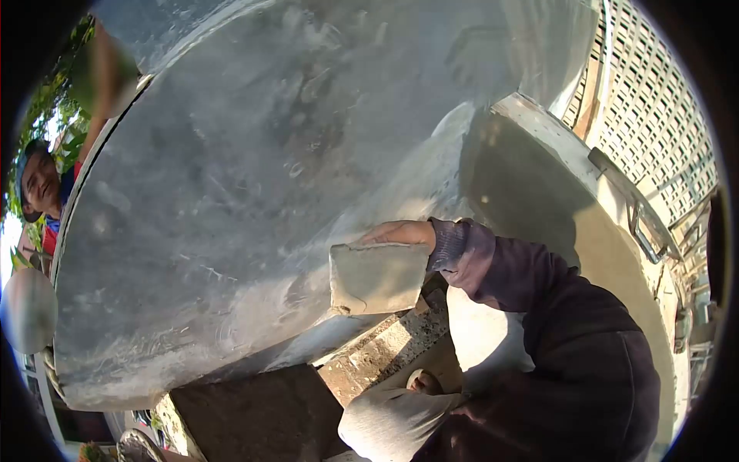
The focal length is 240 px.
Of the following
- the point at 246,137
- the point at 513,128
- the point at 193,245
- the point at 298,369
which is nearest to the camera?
the point at 246,137

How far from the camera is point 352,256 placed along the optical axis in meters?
0.227

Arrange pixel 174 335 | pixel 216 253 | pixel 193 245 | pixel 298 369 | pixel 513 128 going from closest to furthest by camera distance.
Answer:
pixel 193 245
pixel 216 253
pixel 174 335
pixel 513 128
pixel 298 369

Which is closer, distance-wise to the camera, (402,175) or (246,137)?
(246,137)

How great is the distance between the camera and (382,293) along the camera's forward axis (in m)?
0.252

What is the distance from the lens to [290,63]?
12.6cm

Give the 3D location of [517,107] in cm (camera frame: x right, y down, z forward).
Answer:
(32.5, -29.8, 35.7)

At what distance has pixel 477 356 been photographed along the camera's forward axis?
35.6cm

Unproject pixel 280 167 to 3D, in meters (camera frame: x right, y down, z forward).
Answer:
(-0.077, -0.075, 0.200)

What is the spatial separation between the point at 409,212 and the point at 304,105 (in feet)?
1.250

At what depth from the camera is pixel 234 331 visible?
0.370m

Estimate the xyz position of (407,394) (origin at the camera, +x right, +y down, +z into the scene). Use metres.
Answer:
(0.068, 0.228, 0.316)

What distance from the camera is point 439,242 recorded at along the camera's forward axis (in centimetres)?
27.5

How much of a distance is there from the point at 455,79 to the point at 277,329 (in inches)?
22.82

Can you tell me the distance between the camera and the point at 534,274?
0.794ft

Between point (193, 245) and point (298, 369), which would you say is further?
point (298, 369)

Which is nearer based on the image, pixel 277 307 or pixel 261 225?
pixel 261 225

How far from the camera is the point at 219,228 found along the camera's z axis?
0.198m

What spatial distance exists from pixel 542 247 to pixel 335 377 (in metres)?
2.118

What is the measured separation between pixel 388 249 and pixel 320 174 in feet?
0.356

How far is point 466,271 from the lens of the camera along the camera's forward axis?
281 millimetres

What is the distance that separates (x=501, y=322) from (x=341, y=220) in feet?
0.987

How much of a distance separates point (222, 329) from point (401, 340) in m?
1.679
